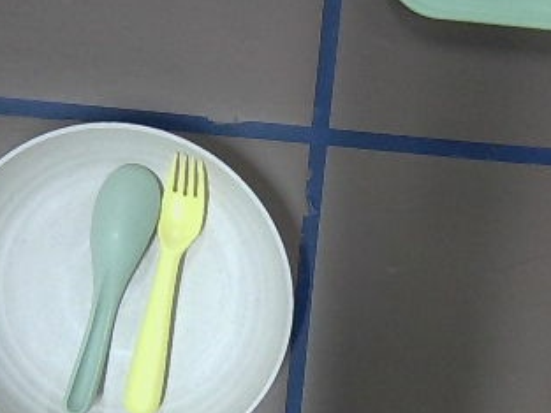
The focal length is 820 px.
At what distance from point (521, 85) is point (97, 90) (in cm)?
24.1

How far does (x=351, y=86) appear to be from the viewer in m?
0.47

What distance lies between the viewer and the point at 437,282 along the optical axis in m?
0.48

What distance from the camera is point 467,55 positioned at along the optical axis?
46.7cm

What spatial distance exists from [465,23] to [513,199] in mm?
103

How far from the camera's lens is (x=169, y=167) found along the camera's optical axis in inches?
18.80

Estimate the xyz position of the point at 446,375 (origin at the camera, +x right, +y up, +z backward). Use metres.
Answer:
(0.103, -0.102, -0.487)

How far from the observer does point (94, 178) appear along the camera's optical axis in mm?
488

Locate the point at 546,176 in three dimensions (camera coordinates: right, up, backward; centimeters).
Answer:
(15.7, 1.8, -47.1)

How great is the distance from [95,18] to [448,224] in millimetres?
231

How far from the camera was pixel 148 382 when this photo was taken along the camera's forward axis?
48.2 centimetres

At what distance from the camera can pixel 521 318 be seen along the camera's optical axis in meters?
0.48

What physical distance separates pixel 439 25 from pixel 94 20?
0.19m

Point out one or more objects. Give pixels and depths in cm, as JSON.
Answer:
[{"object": "plate", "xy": [14, 294], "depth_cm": 49.5}]

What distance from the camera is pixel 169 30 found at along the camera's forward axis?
1.559 ft
